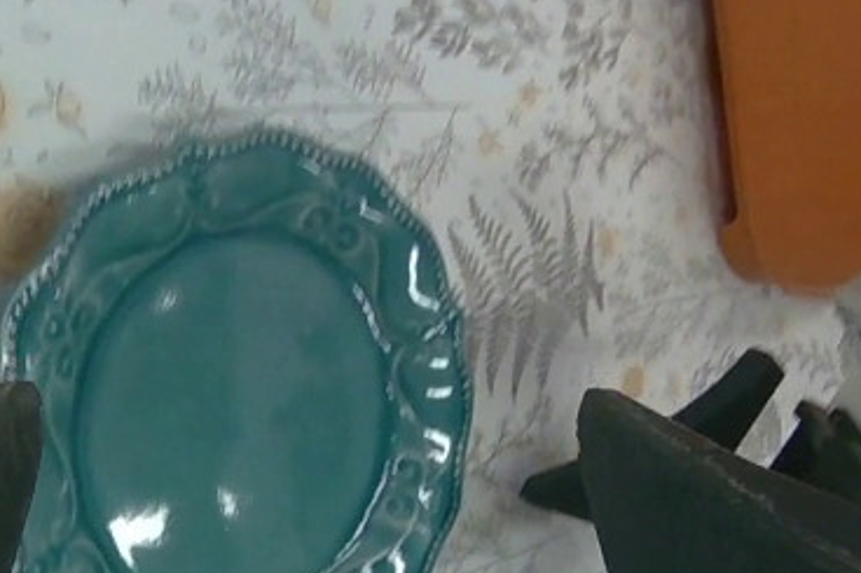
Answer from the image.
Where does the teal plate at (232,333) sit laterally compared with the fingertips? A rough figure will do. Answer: The lateral shift required before the jaws line up with the teal plate is 1 inch to the left.
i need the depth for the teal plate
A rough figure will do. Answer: The teal plate appears at a camera distance of 13 inches.
